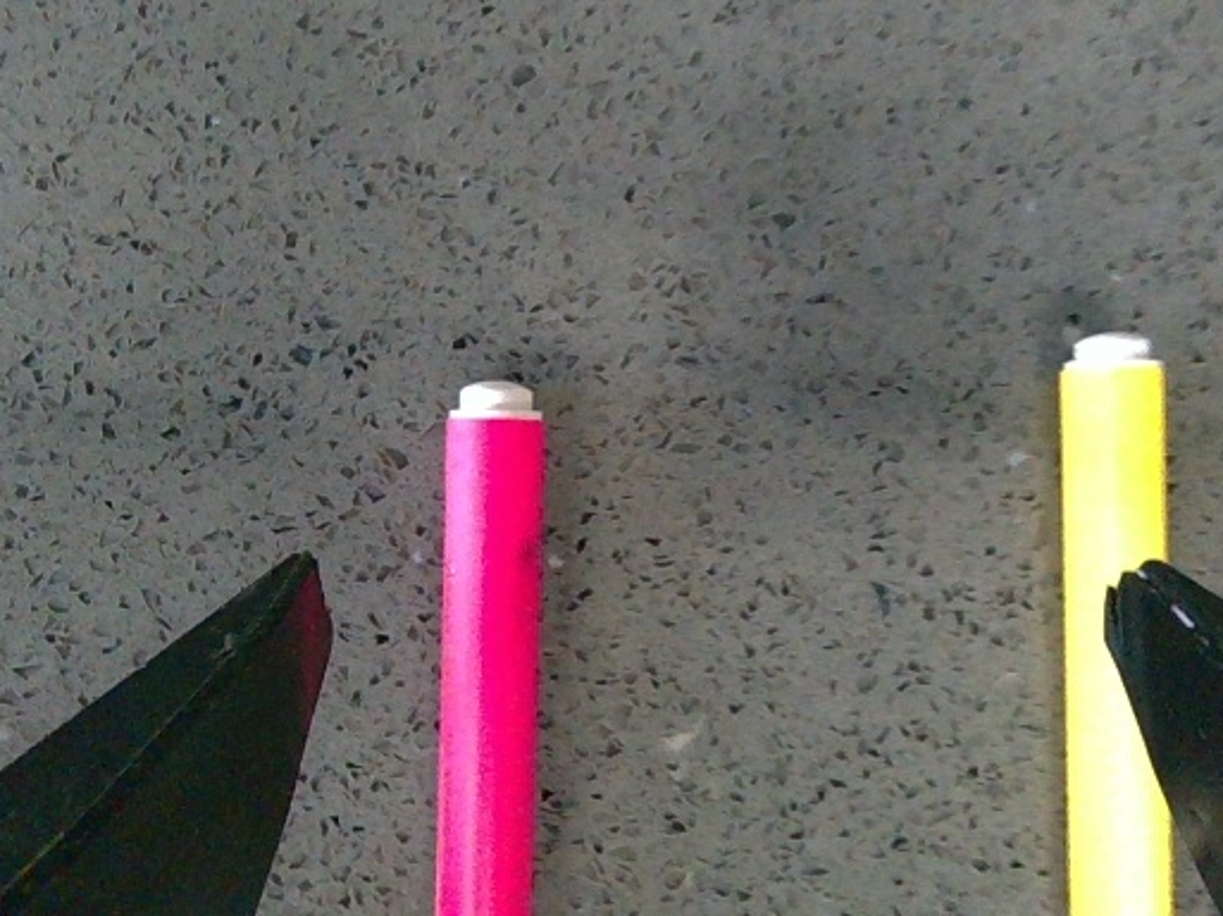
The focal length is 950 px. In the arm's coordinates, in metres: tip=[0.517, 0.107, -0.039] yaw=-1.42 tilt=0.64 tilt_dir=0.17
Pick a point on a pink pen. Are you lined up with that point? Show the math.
Pink pen: at (494, 435)
Spot straight below the gripper: (676, 552)
Error right in the image ≈ -0.029 m
Error up in the image ≈ 0.018 m
Image right, in the arm's axes = (cos(yaw), sin(yaw)) = (cos(-1.42), sin(-1.42)) = (0.150, -0.989)
Image up, in the arm's axes = (-sin(yaw), cos(yaw)) = (0.989, 0.150)
Move = error right × image right + error up × image up = -0.029 × (0.150, -0.989) + 0.018 × (0.989, 0.150) = (0.013, 0.031) m
Goal = tip + move = (0.517, 0.107) + (0.013, 0.031) = (0.530, 0.138) m
Distance to move = √(0.013² + 0.031²) = 0.034 m
Lined up (within 0.02 m)? 0.034 ≥ 0.02, so no
